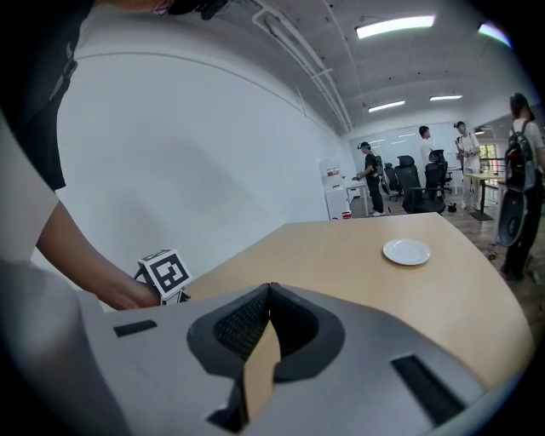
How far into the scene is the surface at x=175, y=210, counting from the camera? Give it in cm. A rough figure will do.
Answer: Its depth is about 47 cm.
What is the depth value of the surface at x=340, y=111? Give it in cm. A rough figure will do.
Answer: About 242 cm from the camera.
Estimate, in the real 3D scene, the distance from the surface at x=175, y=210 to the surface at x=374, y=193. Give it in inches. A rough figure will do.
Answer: Just about 126 in.
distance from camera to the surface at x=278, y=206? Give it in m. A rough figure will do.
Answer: I'd estimate 0.99 m.
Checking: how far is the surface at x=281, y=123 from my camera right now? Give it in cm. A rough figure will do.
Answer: Roughly 111 cm.
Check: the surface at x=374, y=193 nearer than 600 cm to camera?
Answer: yes
